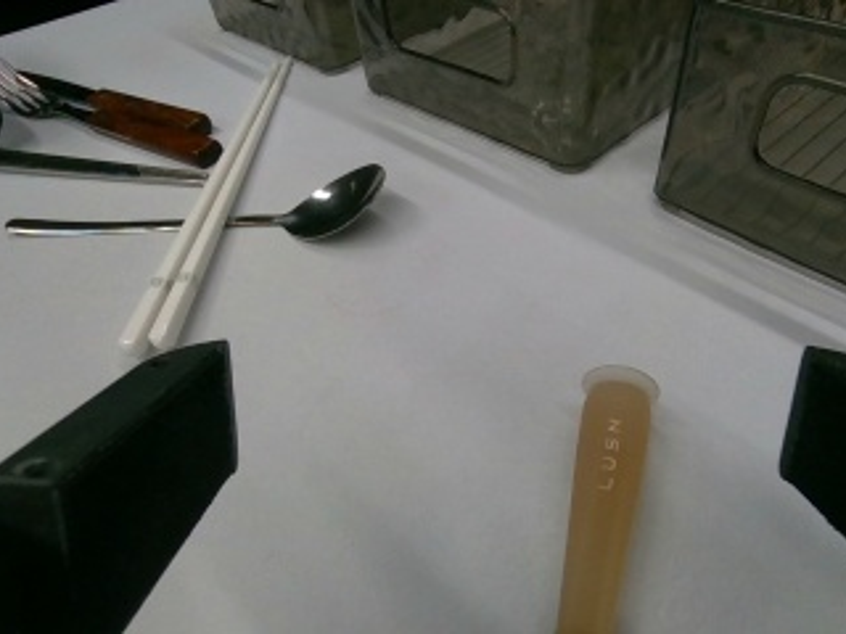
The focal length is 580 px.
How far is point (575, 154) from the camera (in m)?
0.24
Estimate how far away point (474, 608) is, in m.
0.13
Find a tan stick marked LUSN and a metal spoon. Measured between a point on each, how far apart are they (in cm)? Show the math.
Tan stick marked LUSN: at (601, 508), depth: about 13.4 cm
Metal spoon: at (313, 207), depth: about 23.4 cm
Difference in the image plane: about 12.8 cm
Depth difference = 23.4 - 13.4 = 10.0 cm
Distance = sqrt(difference in the image plane^2 + depth difference^2) = sqrt(12.8^2 + 10.0^2) = 16.2 cm
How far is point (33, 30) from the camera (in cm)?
47.6
